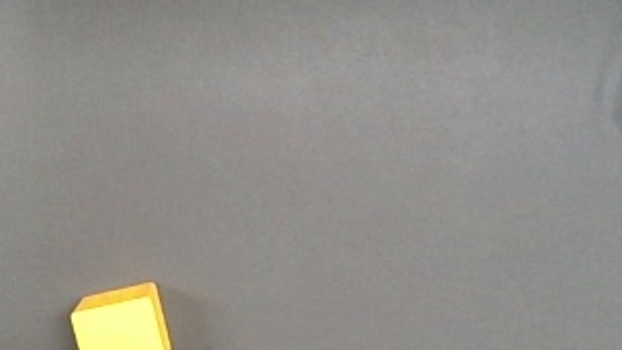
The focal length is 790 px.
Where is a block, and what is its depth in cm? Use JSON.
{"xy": [121, 334], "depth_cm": 48.3}
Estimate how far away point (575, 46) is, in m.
0.51
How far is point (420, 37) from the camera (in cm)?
50.4
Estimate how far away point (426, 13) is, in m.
0.50
